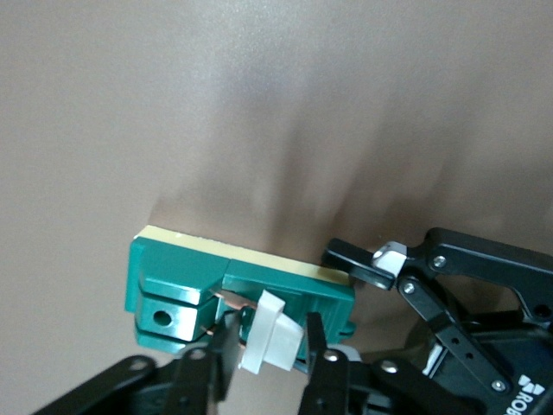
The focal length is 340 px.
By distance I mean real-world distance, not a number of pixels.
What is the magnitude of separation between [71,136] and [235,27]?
0.338 feet

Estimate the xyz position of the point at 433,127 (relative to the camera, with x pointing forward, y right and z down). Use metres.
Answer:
(0.166, 0.077, -0.041)

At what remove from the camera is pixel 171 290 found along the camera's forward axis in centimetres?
15.1

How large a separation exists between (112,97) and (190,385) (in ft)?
0.47

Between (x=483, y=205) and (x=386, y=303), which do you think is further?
(x=386, y=303)

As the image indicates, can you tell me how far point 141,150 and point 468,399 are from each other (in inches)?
8.03

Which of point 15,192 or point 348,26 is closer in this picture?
point 348,26

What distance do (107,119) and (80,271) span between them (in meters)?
0.09

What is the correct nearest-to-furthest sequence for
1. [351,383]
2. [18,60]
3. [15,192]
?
[351,383] → [18,60] → [15,192]

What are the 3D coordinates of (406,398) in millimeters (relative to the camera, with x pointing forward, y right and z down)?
(93, 36, 53)

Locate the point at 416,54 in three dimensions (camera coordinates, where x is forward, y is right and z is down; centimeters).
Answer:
(15.7, 6.5, -7.3)

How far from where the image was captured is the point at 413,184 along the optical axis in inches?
6.91

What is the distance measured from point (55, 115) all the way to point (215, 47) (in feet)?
0.30

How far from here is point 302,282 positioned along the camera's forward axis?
171mm

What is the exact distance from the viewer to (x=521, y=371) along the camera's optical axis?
147mm

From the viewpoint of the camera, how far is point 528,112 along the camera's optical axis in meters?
0.16

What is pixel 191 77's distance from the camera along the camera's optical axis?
0.16 m

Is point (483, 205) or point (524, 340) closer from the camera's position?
point (524, 340)

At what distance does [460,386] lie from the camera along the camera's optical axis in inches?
6.19

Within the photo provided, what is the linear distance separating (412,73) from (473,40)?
3.0 centimetres

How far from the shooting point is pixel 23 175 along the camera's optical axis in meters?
0.18

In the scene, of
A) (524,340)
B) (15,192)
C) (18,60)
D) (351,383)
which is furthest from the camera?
(15,192)

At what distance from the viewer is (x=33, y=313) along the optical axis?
212 mm
